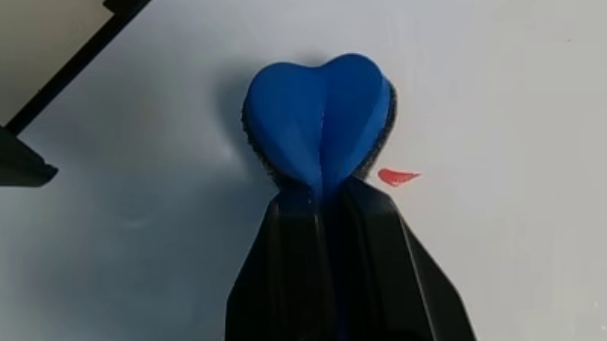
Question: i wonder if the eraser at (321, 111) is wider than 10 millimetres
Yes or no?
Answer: Yes

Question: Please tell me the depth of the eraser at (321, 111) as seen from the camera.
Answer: 14.1 centimetres

